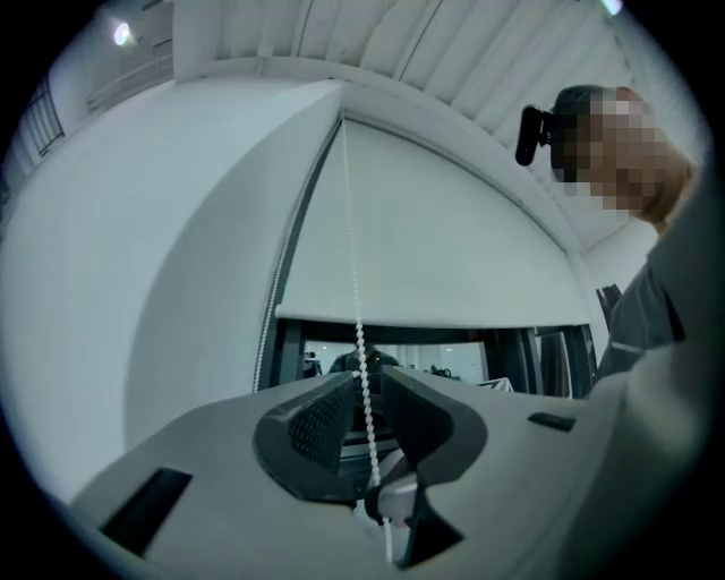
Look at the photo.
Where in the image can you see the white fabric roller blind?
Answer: (x=453, y=250)
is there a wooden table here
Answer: No.
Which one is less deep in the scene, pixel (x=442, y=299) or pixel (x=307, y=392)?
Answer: Pixel (x=307, y=392).
